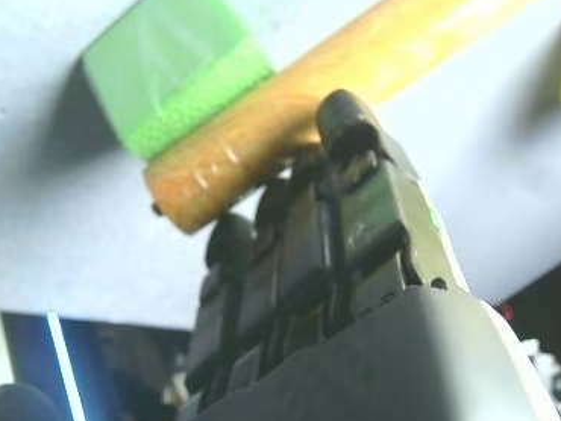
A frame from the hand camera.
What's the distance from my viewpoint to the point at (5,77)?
Approx. 20.7 centimeters.

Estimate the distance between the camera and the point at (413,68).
Approx. 17.9 centimeters.

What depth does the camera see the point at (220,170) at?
Approx. 17.3 centimeters.

